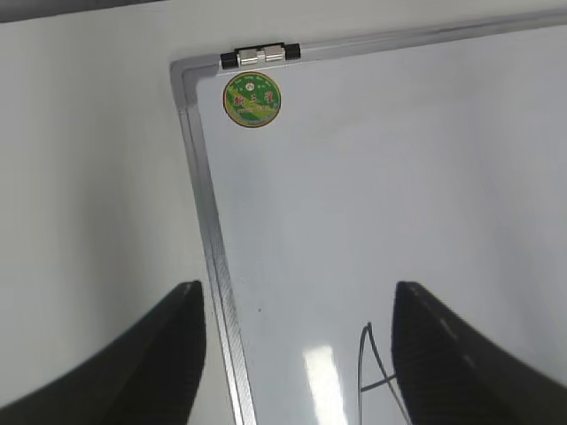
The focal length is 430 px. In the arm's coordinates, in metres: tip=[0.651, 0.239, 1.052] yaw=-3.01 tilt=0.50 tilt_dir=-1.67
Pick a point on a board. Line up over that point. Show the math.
Board: at (410, 163)
Going straight down, the gripper lands at: (248, 274)
Gap right in the image ≈ 0.153 m
Gap up in the image ≈ 0.107 m
Image right, in the arm's axes = (cos(yaw), sin(yaw)) = (cos(-3.01), sin(-3.01)) = (-0.991, -0.131)
Image up, in the arm's axes = (-sin(yaw), cos(yaw)) = (0.131, -0.991)
Move = gap right × image right + gap up × image up = 0.153 × (-0.991, -0.131) + 0.107 × (0.131, -0.991) = (-0.138, -0.126) m
Goal = tip + move = (0.651, 0.239) + (-0.138, -0.126) = (0.513, 0.113) m
Length of the move = √((-0.138)² + (-0.126)²) = 0.187 m
Already lined up (within 0.02 m)? 0.187 ≥ 0.02, so no
